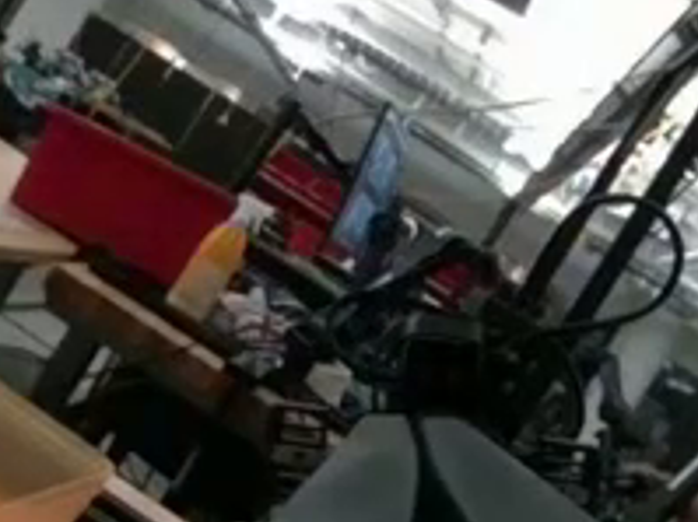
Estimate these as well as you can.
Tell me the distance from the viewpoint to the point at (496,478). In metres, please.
It's 0.089 metres away.

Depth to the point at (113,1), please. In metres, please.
5.710 metres.

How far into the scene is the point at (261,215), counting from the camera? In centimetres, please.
209.5 centimetres.

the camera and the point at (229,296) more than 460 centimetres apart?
nope

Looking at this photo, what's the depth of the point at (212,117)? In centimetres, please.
546.6 centimetres, roughly.

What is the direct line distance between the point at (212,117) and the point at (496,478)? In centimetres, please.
I get 546.5 centimetres.

